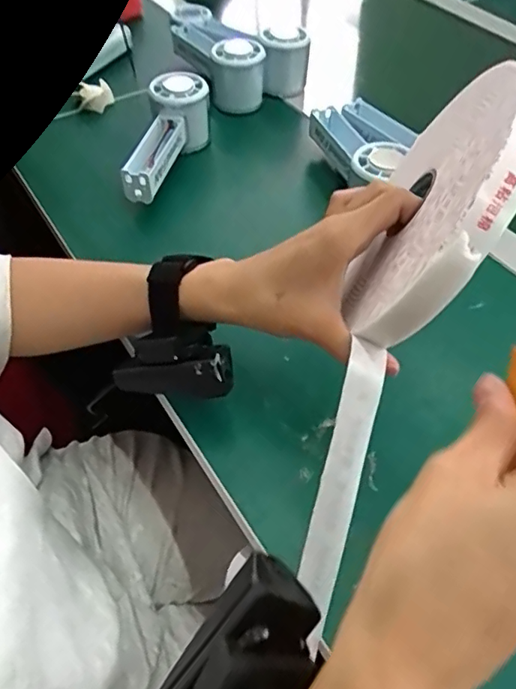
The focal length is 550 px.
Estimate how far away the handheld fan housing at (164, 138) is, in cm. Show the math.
Edges: (192, 73), (148, 205)
True size ≈ 13.2 cm
Size in pixels = √((192 - 148)² + (205 - 73)²) = 139 px
Distance from the camera = focal length × true size / size in pixels = 550 × 13.2 / 139 = 52.2 cm
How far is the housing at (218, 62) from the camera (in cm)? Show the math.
Edges: (174, 52), (265, 52)
True size ≈ 10.3 cm
Size in pixels = 265 - 174 = 91 px
Distance from the camera = focal length × true size / size in pixels = 550 × 10.3 / 91 = 62.3 cm
